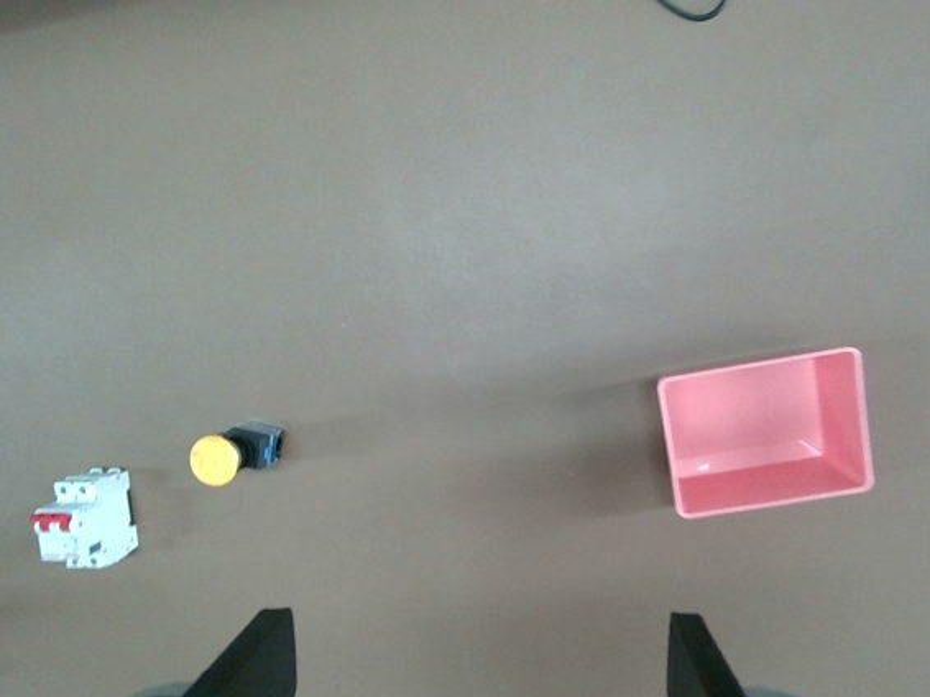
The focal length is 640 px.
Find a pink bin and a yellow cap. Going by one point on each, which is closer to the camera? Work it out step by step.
Pink bin: pixel (761, 434), depth ≈ 53.4 cm
Yellow cap: pixel (214, 456), depth ≈ 48.5 cm
Compare the depths: 48.5 < 53.4
Closer: yellow cap
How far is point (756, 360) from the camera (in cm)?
52.3
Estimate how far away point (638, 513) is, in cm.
55.3
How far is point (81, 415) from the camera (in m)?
0.570
